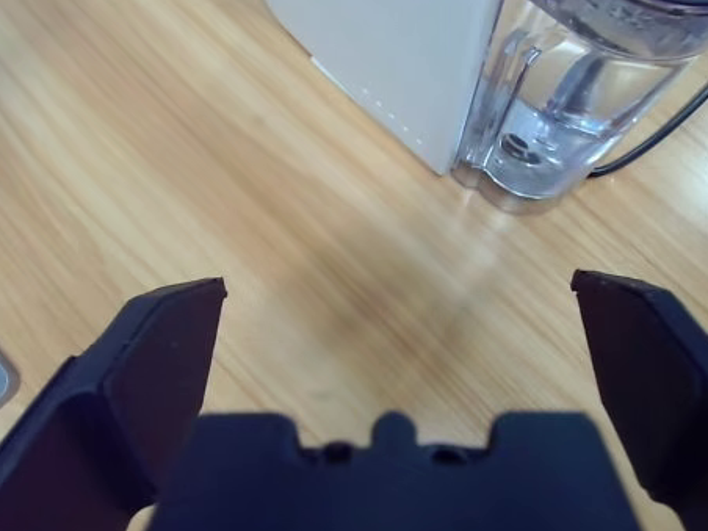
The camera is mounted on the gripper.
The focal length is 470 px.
Is the surface at (229, 146) out past 20 centimetres from the camera?
=> Yep
Does the machine located at (379, 0) or the surface at (603, 267) sit farther from the camera? Reply in plain English.
=> The surface at (603, 267) is further.
depth from camera for the surface at (248, 216)
No need to be exact. Reply in plain English.
=> Around 31 centimetres.
Which is at less depth: the surface at (652, 414) or the surface at (476, 356)? Reply in plain English.
=> The surface at (652, 414) is in front.
What is the depth value of the surface at (287, 278)? No need to be exact. Reply in plain English.
=> About 29 centimetres from the camera.
The surface at (693, 199) — depth? No need to be exact. Reply in plain English.
=> I'd say 29 centimetres.
